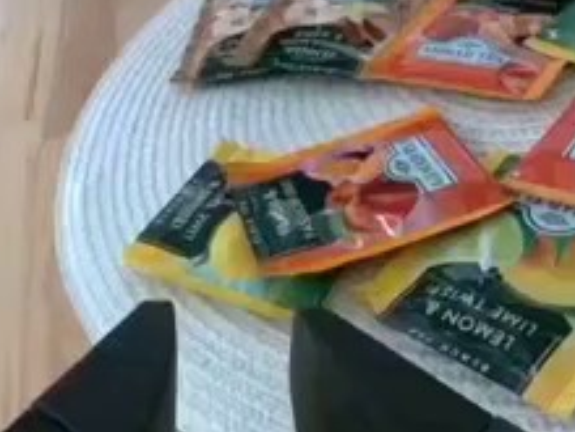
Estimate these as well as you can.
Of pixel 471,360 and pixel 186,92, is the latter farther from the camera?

yes

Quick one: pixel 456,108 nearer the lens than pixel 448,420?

no

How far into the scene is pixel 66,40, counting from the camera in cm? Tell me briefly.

43 cm or so.

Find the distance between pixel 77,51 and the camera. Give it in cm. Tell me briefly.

Approximately 42 cm.

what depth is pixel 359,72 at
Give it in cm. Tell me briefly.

About 33 cm.

